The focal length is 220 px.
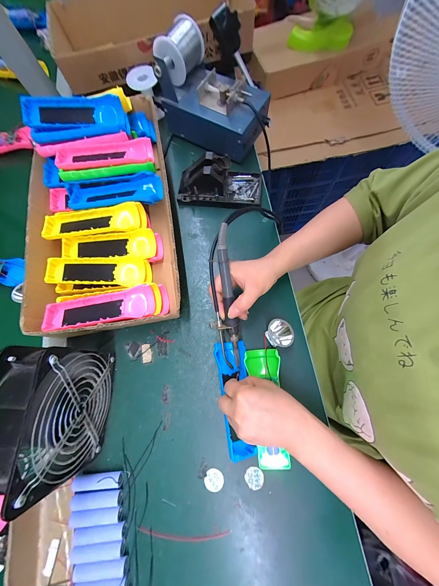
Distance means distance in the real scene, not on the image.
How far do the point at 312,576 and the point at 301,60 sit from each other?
1119 millimetres

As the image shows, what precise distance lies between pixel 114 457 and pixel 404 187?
1.761ft

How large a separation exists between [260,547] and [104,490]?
0.740 feet

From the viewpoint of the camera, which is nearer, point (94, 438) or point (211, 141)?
point (94, 438)

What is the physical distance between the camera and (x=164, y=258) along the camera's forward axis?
0.392m

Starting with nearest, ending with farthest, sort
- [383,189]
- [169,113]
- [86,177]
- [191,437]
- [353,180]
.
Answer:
[383,189] < [191,437] < [86,177] < [169,113] < [353,180]

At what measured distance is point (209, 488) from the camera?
12.29 inches

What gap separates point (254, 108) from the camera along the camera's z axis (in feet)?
1.300

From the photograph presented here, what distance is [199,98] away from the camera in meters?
0.410

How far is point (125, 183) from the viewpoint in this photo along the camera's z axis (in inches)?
15.23

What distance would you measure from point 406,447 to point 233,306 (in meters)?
0.204

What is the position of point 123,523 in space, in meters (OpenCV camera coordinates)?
(-0.129, 0.311, 0.299)

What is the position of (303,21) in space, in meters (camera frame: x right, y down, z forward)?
(0.252, -0.814, 0.663)

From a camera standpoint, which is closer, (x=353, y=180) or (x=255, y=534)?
(x=255, y=534)

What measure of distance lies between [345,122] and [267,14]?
24.70 inches

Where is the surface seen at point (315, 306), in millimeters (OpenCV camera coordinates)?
(185, 26, 425)

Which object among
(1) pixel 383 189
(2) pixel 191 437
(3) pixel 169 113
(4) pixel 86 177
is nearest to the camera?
(1) pixel 383 189

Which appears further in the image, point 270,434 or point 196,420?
point 196,420

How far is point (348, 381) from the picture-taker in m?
0.251

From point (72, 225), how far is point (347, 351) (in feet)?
1.539

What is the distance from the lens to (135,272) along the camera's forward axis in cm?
35.5

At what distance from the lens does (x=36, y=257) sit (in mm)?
352

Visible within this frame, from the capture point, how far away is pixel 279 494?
307 millimetres
